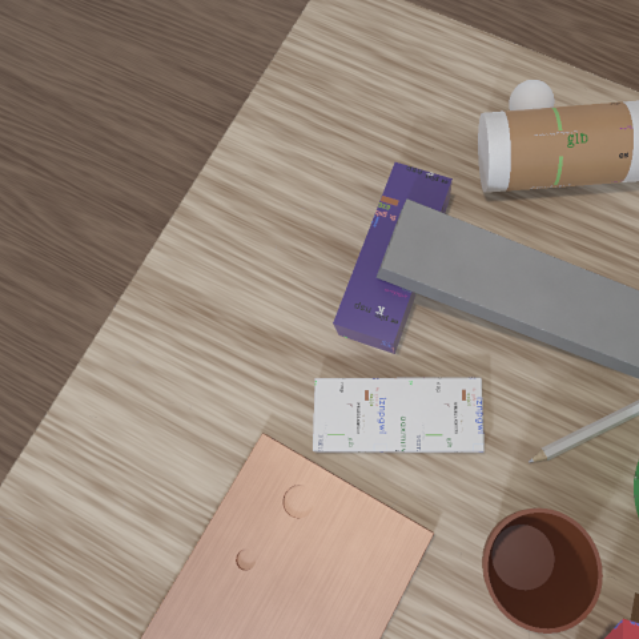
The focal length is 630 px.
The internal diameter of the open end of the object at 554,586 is 6.0 centimeters.
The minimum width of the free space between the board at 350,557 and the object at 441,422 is 0.6 centimeters.
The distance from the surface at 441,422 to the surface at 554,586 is 12.3 centimeters.
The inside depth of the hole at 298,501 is 0.4 centimeters.
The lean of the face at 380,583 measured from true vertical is 90°.
